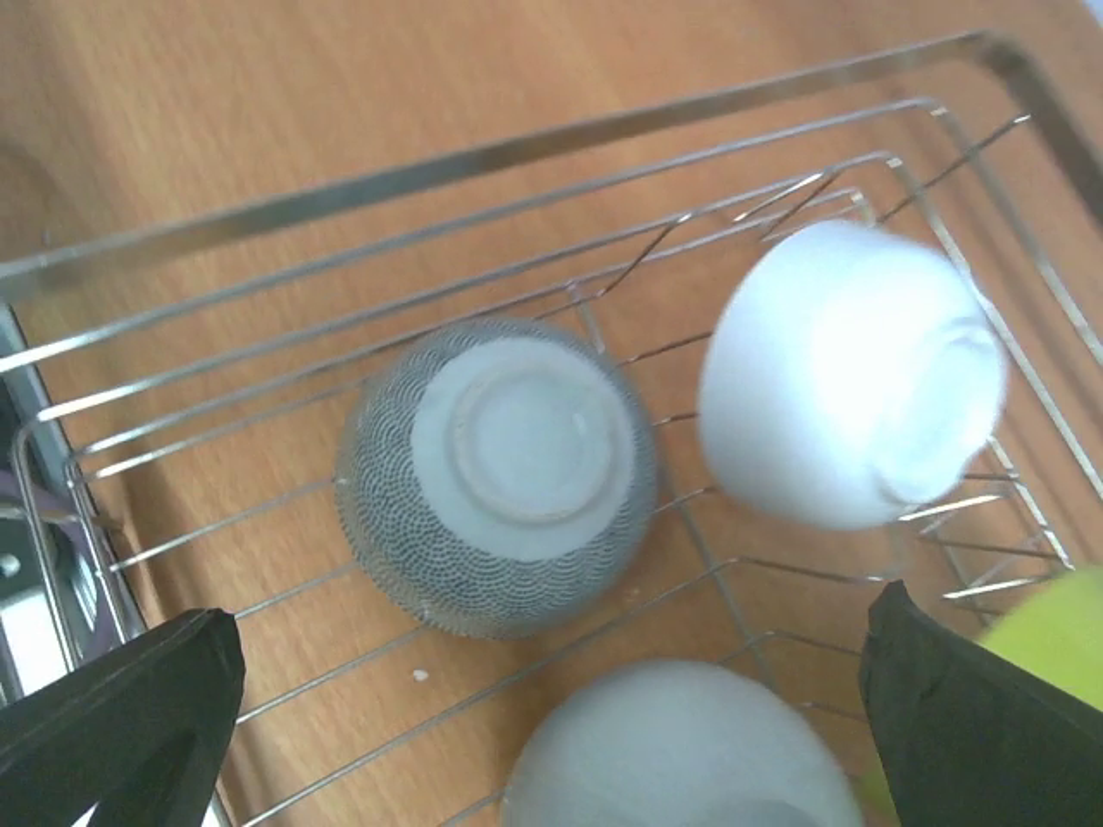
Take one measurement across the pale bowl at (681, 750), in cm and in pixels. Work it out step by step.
Actual size ≈ 9.3 cm
Opposite edges: (526, 744), (824, 744)
Size in pixels = 824 − 526 = 298 px
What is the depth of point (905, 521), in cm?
32.5
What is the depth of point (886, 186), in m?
0.39
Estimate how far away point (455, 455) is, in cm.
19.7
